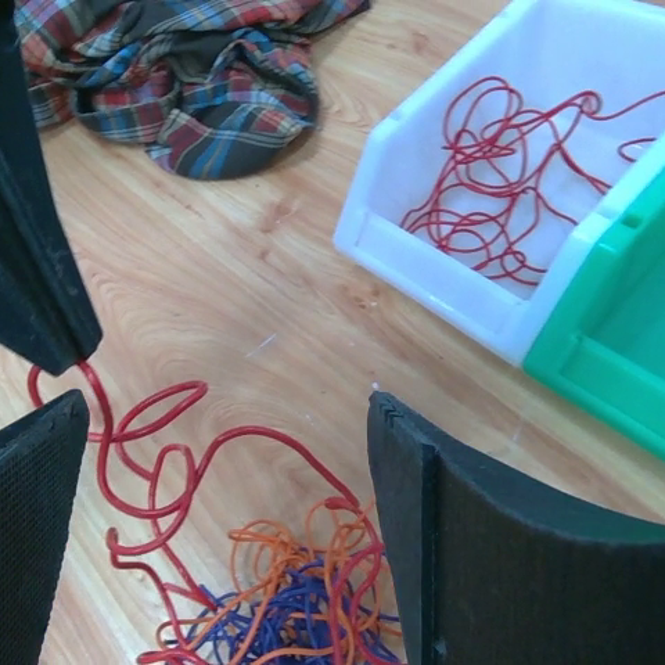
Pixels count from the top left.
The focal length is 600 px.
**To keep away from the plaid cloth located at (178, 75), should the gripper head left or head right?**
right

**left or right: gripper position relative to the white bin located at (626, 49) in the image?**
left

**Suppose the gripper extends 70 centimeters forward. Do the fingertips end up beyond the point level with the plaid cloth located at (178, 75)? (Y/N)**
Y

